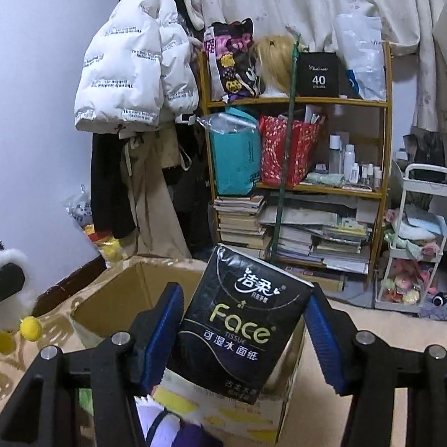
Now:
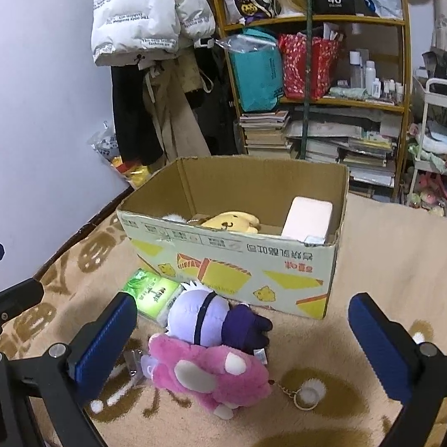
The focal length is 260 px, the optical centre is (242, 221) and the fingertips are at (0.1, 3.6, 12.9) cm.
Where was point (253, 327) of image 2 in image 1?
out of view
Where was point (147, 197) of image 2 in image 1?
[102, 299]
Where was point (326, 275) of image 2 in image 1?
[275, 418]
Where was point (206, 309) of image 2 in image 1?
[155, 429]
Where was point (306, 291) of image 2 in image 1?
[256, 425]
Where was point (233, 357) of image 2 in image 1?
out of view
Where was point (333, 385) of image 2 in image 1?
out of view
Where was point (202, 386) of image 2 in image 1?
out of view
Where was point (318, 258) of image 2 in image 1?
[266, 407]
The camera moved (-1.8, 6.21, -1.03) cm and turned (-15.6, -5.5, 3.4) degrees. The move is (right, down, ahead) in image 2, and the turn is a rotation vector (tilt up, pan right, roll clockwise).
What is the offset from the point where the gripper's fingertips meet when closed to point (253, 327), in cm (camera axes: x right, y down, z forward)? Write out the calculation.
Same point in image 1: out of view, so can't triangulate
Depth ≈ 24.5 cm
Right of the camera ≈ 1.1 cm
Down from the camera ≈ 10.6 cm
Offset = (right, down, depth) - fingertips = (1.1, 10.6, 24.5) - (0.1, 3.6, 12.9) = (1.0, 7.0, 11.6) cm
Between the fingers? no
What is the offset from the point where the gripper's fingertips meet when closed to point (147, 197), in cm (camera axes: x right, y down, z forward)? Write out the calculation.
Same point in image 1: (102, 299)
Lens distortion: too large to triangulate
Depth ≈ 32.8 cm
Right of the camera ≈ -12.7 cm
Down from the camera ≈ -3.1 cm
Offset = (right, down, depth) - fingertips = (-12.7, -3.1, 32.8) - (0.1, 3.6, 12.9) = (-12.8, -6.7, 19.9) cm
Between the fingers? no
